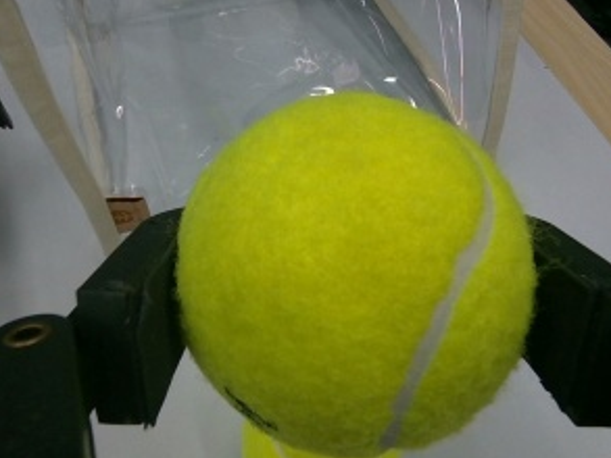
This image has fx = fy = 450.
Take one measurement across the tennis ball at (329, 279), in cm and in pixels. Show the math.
True size ≈ 4.8 cm
Edge pixels: (181, 302), (531, 248)
Size in pixels = sqrt((531 - 181)^2 + (302 - 248)^2) = 354 px
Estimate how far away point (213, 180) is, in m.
0.063
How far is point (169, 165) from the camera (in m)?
0.292
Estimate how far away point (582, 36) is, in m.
0.414
